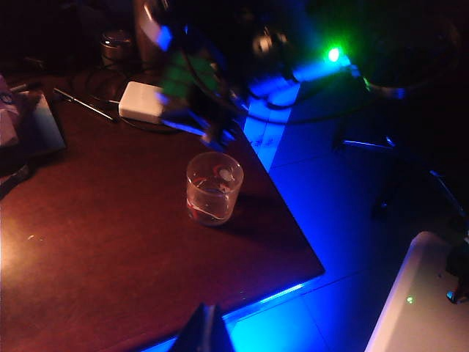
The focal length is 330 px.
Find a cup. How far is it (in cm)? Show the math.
Pixel: (215, 175)
Opposite edges: (187, 180), (237, 196)
Span in pixels = sqrt((237 - 187)^2 + (196 - 180)^2) = 52 px
Real span: about 7.6 cm
Depth = focal length * real span / span in pixels = 330 * 7.6 / 52 = 48.2 cm
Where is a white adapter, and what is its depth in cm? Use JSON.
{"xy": [142, 102], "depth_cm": 61.9}
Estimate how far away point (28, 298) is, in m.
0.413
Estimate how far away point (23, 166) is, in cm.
52.0
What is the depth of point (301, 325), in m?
1.226
